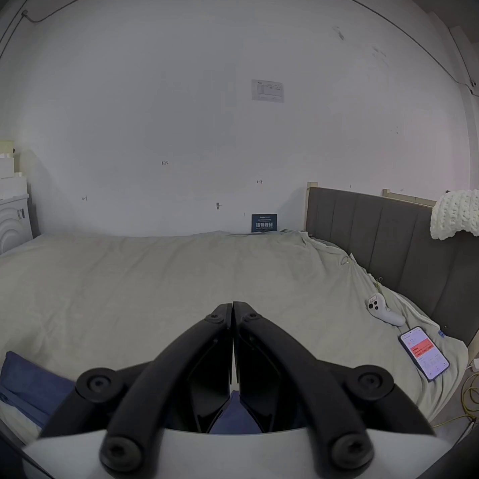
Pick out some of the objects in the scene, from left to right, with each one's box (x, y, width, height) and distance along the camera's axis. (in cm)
dark blue sign: [251, 214, 26, 18]; 127.3 cm
white game controller: [366, 293, 40, 33]; 39.8 cm

